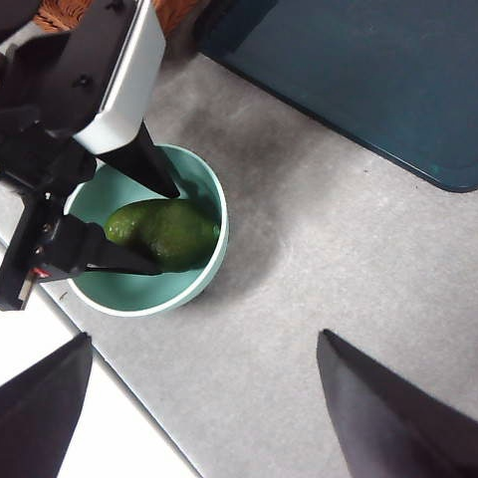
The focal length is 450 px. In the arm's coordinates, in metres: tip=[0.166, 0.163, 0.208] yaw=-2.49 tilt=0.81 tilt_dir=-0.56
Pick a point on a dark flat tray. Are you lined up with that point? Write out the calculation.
Dark flat tray: at (375, 84)
Where the gripper would land, going straight down: (303, 387)
Gap right in the image ≈ 0.069 m
Gap up in the image ≈ 0.210 m
Image right, in the arm's axes = (cos(yaw), sin(yaw)) = (cos(-2.49), sin(-2.49)) = (-0.795, -0.606)
Image up, in the arm's axes = (-sin(yaw), cos(yaw)) = (0.606, -0.795)
Move = gap right * image right + gap up * image up = 0.069 * (-0.795, -0.606) + 0.210 * (0.606, -0.795) = (0.072, -0.209) m
Goal = tip + move = (0.166, 0.163) + (0.072, -0.209) = (0.238, -0.046) m
Distance to move = sqrt(0.072^2 + (-0.209)^2) = 0.221 m
Lined up (within 0.02 m)? 0.221 >= 0.02, so no
